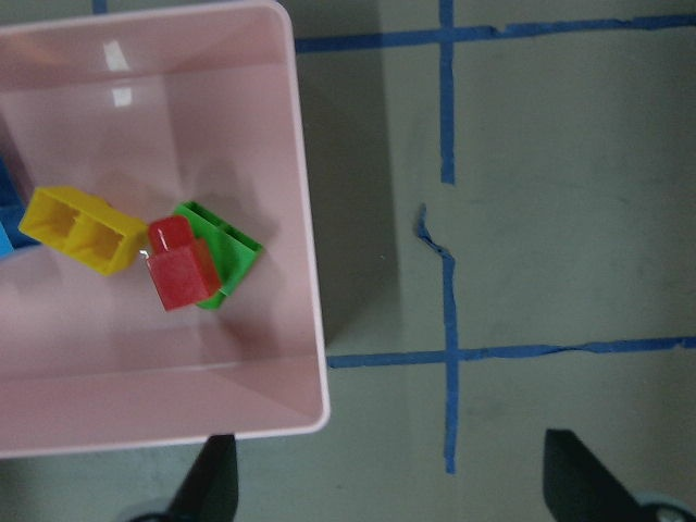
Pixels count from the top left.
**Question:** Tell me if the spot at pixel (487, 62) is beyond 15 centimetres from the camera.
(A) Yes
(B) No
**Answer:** A

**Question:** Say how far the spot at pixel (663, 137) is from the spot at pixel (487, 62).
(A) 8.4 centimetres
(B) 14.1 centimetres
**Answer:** B

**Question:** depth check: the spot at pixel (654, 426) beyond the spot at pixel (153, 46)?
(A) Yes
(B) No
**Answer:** A

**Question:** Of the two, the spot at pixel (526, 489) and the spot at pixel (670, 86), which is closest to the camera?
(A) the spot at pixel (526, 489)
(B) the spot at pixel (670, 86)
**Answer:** B

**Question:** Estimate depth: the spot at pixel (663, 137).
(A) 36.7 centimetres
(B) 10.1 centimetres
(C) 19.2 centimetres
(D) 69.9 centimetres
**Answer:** A

